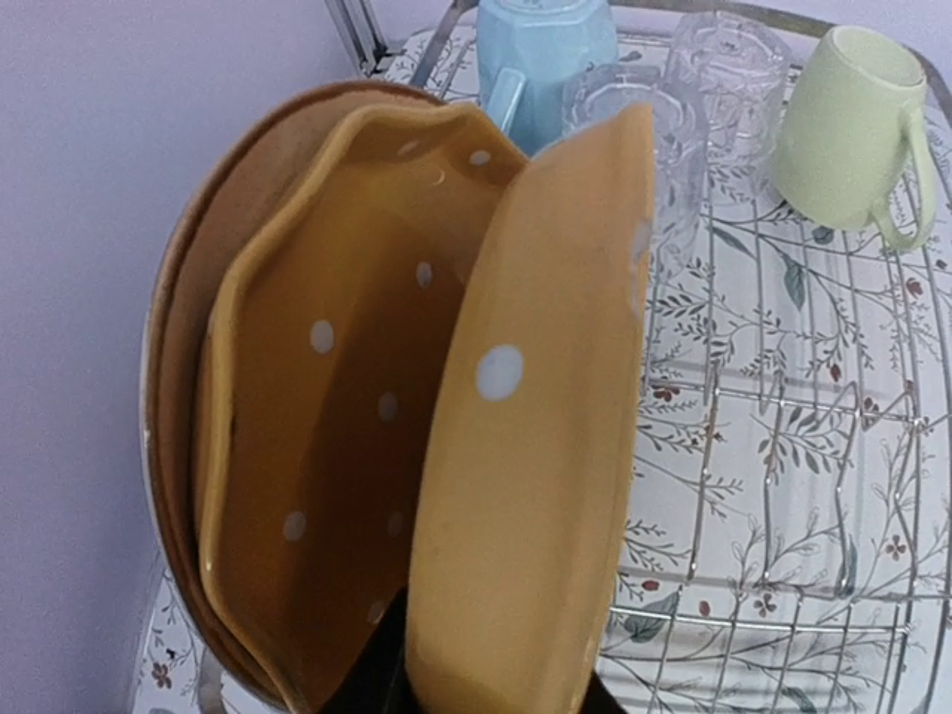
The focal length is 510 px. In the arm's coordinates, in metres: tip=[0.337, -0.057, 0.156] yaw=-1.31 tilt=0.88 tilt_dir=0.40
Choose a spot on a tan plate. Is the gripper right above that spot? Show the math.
Tan plate: at (188, 298)
Going straight down, the gripper lands at: (472, 606)
Gap right in the picture ≈ -0.040 m
Gap up in the picture ≈ 0.048 m
Picture right, in the arm's axes = (cos(yaw), sin(yaw)) = (cos(-1.31), sin(-1.31)) = (0.258, -0.966)
Picture up, in the arm's axes = (-sin(yaw), cos(yaw)) = (0.966, 0.258)
Move = gap right * picture right + gap up * picture up = -0.040 * (0.258, -0.966) + 0.048 * (0.966, 0.258) = (0.036, 0.051) m
Goal = tip + move = (0.337, -0.057) + (0.036, 0.051) = (0.373, -0.006) m
Length of the move = sqrt(0.036^2 + 0.051^2) = 0.062 m
Lined up (within 0.02 m)? 0.062 >= 0.02, so no
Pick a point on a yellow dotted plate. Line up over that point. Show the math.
Yellow dotted plate: at (521, 446)
Going straight down, the gripper lands at: (472, 606)
Gap right in the picture ≈ 0.014 m
Gap up in the picture ≈ 0.024 m
Picture right, in the arm's axes = (cos(yaw), sin(yaw)) = (cos(-1.31), sin(-1.31)) = (0.258, -0.966)
Picture up, in the arm's axes = (-sin(yaw), cos(yaw)) = (0.966, 0.258)
Move = gap right * picture right + gap up * picture up = 0.014 * (0.258, -0.966) + 0.024 * (0.966, 0.258) = (0.027, -0.007) m
Goal = tip + move = (0.337, -0.057) + (0.027, -0.007) = (0.364, -0.064) m
Length of the move = sqrt(0.027^2 + (-0.007)^2) = 0.028 m
Lined up to begin with (within 0.02 m)? 0.028 >= 0.02, so no
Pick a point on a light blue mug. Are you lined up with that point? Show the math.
Light blue mug: at (543, 52)
Going straight down, the gripper lands at: (472, 606)
Gap right in the picture ≈ 0.028 m
Gap up in the picture ≈ 0.222 m
Picture right, in the arm's axes = (cos(yaw), sin(yaw)) = (cos(-1.31), sin(-1.31)) = (0.258, -0.966)
Picture up, in the arm's axes = (-sin(yaw), cos(yaw)) = (0.966, 0.258)
Move = gap right * picture right + gap up * picture up = 0.028 * (0.258, -0.966) + 0.222 * (0.966, 0.258) = (0.222, 0.030) m
Goal = tip + move = (0.337, -0.057) + (0.222, 0.030) = (0.559, -0.027) m
Length of the move = sqrt(0.222^2 + 0.030^2) = 0.224 m
Lined up (within 0.02 m)? 0.224 >= 0.02, so no
